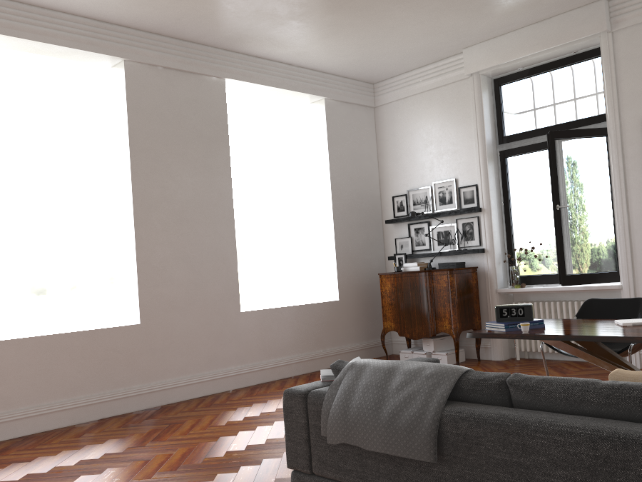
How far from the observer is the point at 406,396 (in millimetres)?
2940

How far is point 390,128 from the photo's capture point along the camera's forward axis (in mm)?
9192

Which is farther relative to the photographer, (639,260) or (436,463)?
(639,260)

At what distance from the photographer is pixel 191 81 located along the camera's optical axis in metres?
7.28

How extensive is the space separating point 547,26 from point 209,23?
382 cm

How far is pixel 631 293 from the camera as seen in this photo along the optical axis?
673cm

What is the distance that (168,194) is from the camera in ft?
22.8

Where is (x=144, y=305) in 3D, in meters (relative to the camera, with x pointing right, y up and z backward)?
(-1.85, -0.67, -6.65)

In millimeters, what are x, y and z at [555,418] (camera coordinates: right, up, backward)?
(915, -691, -2439)

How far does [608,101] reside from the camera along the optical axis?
6883 millimetres

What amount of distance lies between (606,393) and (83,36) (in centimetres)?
592

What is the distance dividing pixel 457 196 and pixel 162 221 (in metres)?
3.85

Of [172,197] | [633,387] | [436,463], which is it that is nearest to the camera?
[633,387]

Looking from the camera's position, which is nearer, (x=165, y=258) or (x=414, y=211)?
(x=165, y=258)

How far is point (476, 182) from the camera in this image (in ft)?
26.7

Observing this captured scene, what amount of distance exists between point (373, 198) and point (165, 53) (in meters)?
3.62

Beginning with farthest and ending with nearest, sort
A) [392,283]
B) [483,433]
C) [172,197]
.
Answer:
[392,283], [172,197], [483,433]

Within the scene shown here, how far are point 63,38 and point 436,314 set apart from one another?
515cm

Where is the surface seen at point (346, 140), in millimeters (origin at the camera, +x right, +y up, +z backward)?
(359, 1420, -8951)

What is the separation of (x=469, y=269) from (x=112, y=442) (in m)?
4.69

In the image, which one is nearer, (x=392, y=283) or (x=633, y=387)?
(x=633, y=387)

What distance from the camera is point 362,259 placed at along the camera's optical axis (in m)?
8.98

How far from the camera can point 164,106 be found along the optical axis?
7015 mm
